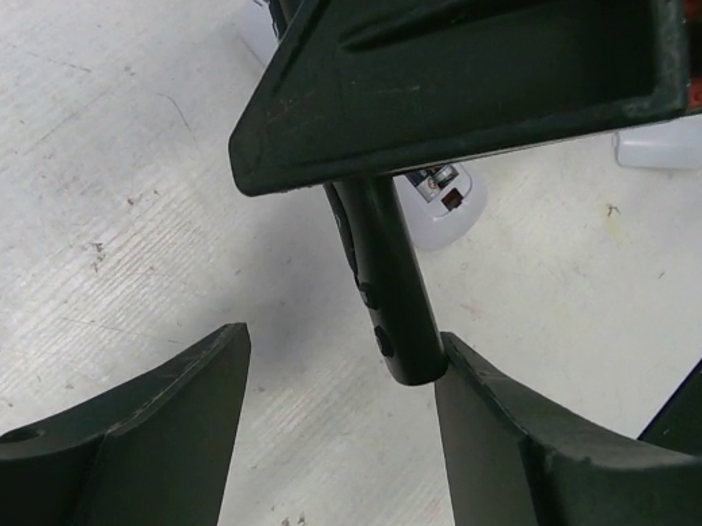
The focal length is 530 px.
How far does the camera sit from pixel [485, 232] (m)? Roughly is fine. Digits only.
0.27
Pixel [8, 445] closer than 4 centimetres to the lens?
no
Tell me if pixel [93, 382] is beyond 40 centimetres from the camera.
no
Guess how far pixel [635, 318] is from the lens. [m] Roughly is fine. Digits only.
0.29
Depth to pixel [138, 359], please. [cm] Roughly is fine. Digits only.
23
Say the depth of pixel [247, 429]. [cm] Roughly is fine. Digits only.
24
